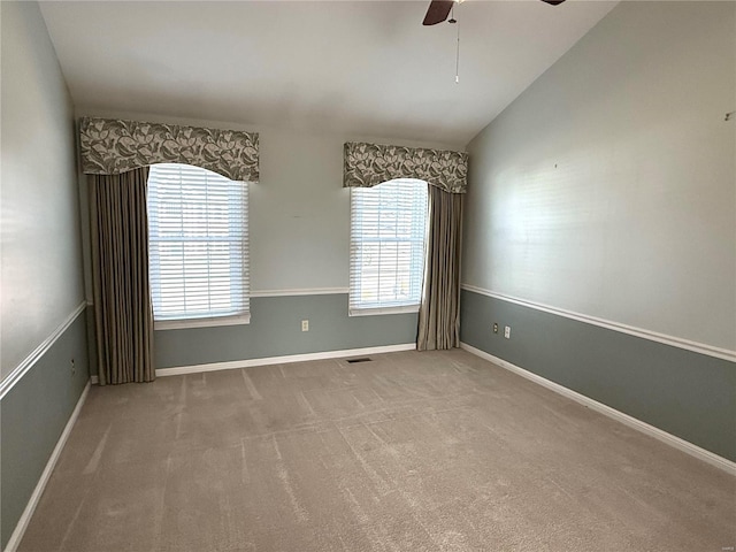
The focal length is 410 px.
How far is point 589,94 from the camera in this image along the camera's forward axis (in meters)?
3.22

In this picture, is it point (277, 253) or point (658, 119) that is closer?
point (658, 119)

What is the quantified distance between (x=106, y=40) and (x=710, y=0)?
12.3 ft

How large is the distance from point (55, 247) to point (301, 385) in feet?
6.76

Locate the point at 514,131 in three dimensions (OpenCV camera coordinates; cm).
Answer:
(141, -139, 397)

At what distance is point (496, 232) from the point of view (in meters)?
4.30

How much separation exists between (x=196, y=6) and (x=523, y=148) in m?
2.89

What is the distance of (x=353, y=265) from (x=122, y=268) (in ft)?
6.95

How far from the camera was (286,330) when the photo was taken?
4.20 metres

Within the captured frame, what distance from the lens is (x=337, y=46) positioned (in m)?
3.03

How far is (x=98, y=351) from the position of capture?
349 centimetres

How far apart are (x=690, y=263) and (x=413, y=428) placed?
206 centimetres

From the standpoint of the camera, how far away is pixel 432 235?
14.9ft

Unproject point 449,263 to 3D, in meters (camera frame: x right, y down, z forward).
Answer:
(0.92, -0.14, 4.67)

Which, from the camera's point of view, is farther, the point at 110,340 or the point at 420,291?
the point at 420,291

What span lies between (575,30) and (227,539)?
3.98 m

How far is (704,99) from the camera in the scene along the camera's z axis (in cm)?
250

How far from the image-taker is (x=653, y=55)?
2.76 meters

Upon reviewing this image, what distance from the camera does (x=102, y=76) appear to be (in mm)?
3041

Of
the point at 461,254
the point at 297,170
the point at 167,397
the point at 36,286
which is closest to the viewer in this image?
the point at 36,286

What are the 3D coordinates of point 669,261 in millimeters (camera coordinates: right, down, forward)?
(1962, -93, 2688)

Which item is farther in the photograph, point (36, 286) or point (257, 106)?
point (257, 106)

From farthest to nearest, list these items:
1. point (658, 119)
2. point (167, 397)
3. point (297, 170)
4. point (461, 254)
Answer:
point (461, 254), point (297, 170), point (167, 397), point (658, 119)
